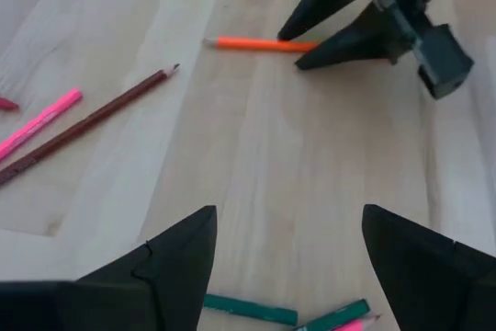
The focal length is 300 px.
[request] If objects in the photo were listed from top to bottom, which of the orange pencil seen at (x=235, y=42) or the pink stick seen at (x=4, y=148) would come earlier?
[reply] the orange pencil
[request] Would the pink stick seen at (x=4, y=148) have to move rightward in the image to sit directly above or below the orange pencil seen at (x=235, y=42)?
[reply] yes
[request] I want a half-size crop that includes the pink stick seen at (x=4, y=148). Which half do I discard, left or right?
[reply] right
